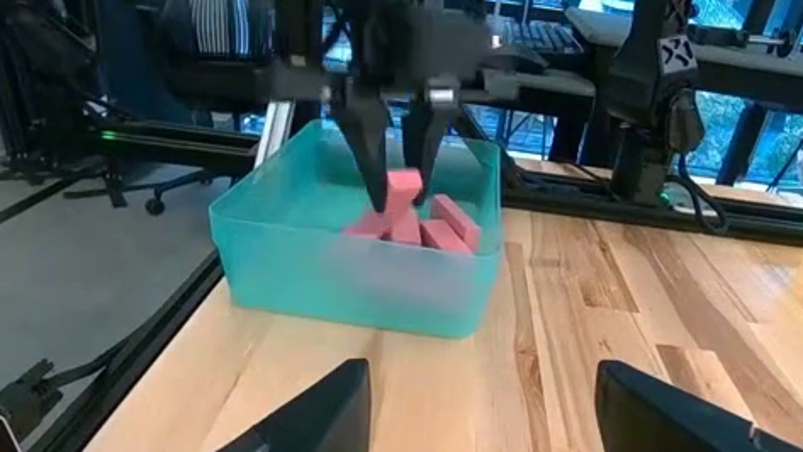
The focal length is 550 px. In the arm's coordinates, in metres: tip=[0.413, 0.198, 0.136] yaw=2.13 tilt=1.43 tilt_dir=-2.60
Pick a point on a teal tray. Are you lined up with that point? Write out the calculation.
Teal tray: at (304, 271)
Going straight down, the gripper lands: below the image
Offset right in the image: about -0.090 m
Offset up in the image: about 0.223 m
Image right, in the arm's axes = (cos(yaw), sin(yaw)) = (cos(2.13), sin(2.13)) = (-0.531, 0.848)
Image up, in the arm's axes = (-sin(yaw), cos(yaw)) = (-0.848, -0.531)
Move = offset right * image right + offset up * image up = -0.090 * (-0.531, 0.848) + 0.223 * (-0.848, -0.531) = (-0.141, -0.195) m
Goal = tip + move = (0.413, 0.198) + (-0.141, -0.195) = (0.272, 0.003) m
Length of the move = sqrt((-0.141)^2 + (-0.195)^2) = 0.241 m
Lined up (within 0.02 m)? 0.241 >= 0.02, so no
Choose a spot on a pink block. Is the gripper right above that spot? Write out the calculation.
Pink block: at (447, 211)
Going straight down, the gripper lands: below the image
Offset right in the image: about 0.002 m
Offset up in the image: about 0.370 m
Image right, in the arm's axes = (cos(yaw), sin(yaw)) = (cos(2.13), sin(2.13)) = (-0.531, 0.848)
Image up, in the arm's axes = (-sin(yaw), cos(yaw)) = (-0.848, -0.531)
Move = offset right * image right + offset up * image up = 0.002 * (-0.531, 0.848) + 0.370 * (-0.848, -0.531) = (-0.315, -0.195) m
Goal = tip + move = (0.413, 0.198) + (-0.315, -0.195) = (0.098, 0.003) m
Length of the move = sqrt((-0.315)^2 + (-0.195)^2) = 0.370 m
Lined up (within 0.02 m)? 0.370 >= 0.02, so no
